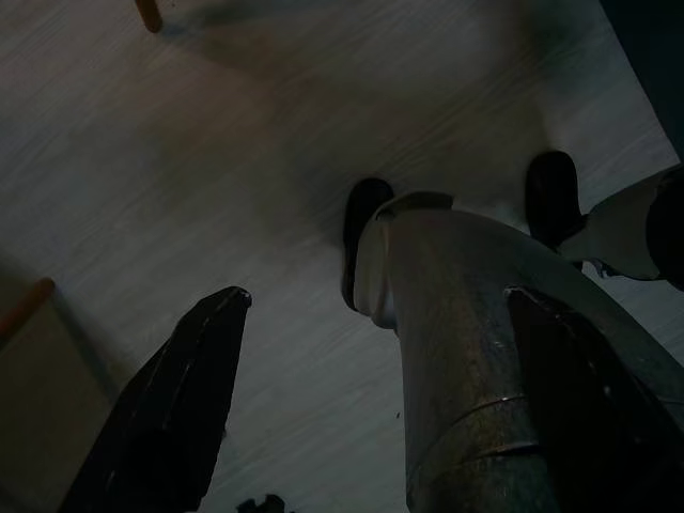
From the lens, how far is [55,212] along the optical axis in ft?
1.935

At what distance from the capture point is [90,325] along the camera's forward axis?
0.628m

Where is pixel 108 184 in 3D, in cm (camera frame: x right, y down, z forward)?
(-31.8, -8.9, 58.4)

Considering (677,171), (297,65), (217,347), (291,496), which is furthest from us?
(291,496)

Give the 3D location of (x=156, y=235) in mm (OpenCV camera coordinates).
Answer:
(-260, -20, 602)

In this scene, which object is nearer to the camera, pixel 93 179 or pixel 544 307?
pixel 544 307

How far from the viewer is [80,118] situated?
565mm

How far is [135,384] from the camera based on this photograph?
0.072 m

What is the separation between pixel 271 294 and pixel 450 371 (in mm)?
522

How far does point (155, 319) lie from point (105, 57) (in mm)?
356

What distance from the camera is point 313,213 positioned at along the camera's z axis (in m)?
0.601

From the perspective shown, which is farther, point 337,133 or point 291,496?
point 291,496

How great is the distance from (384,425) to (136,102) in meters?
0.591

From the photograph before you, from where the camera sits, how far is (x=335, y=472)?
698 millimetres

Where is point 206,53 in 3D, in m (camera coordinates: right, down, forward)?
(-0.173, -0.250, 0.551)

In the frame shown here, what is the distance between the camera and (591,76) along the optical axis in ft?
1.873

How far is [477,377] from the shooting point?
0.117m

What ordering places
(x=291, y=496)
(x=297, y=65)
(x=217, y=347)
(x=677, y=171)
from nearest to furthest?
(x=217, y=347) → (x=677, y=171) → (x=297, y=65) → (x=291, y=496)

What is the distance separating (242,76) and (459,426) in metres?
0.548

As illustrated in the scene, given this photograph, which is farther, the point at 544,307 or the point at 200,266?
the point at 200,266

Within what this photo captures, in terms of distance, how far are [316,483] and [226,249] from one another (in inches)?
16.31

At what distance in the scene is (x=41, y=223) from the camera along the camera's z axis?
0.593 m

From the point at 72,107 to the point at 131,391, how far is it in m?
0.620
